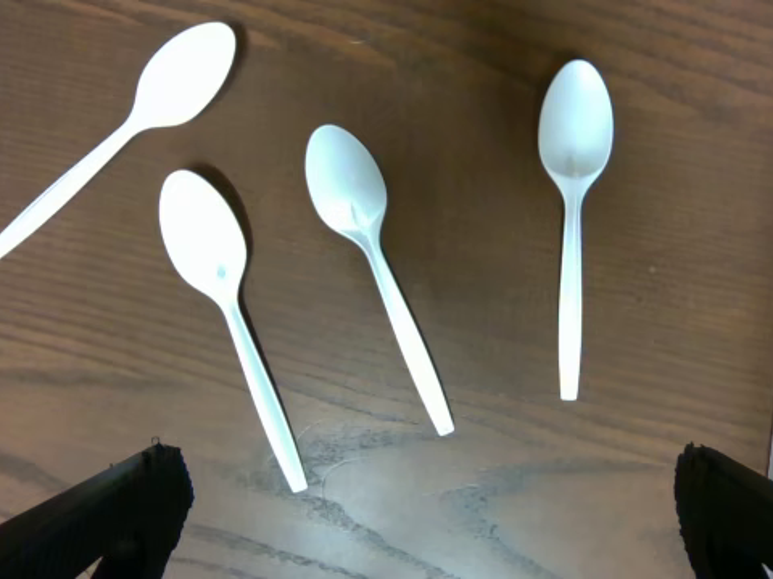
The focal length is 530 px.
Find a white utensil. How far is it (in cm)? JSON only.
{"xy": [190, 63], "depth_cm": 26.0}
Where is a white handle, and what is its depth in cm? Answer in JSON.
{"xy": [263, 391], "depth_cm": 26.3}
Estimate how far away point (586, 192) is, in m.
0.270
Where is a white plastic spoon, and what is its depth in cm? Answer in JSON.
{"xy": [577, 127], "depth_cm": 26.0}
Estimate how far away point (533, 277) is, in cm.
26.8
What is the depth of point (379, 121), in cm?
27.1
